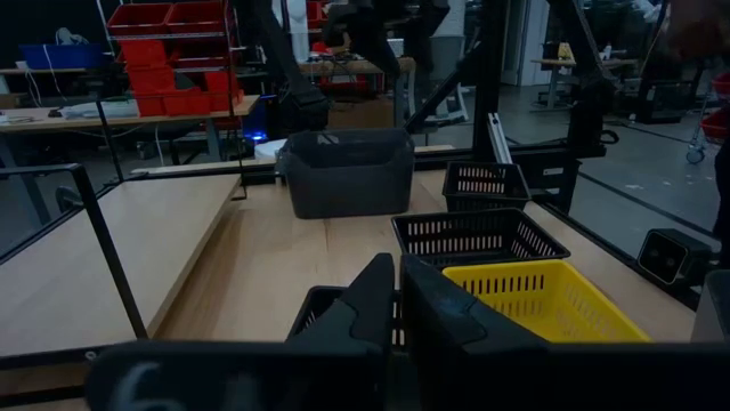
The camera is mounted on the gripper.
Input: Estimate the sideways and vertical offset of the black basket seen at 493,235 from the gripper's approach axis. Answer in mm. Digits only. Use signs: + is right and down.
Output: (142, 128)
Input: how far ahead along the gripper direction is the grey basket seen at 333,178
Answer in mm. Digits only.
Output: 421
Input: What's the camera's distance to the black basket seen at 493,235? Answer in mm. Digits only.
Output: 448
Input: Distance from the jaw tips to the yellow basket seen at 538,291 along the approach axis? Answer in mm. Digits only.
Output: 191
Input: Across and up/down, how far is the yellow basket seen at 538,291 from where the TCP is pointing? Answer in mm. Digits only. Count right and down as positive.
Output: (144, 128)
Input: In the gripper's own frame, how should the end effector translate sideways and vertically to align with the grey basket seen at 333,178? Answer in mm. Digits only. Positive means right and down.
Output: (-61, 86)
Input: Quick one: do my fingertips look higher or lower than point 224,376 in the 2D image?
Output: higher
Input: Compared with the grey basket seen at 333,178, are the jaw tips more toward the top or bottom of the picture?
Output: bottom
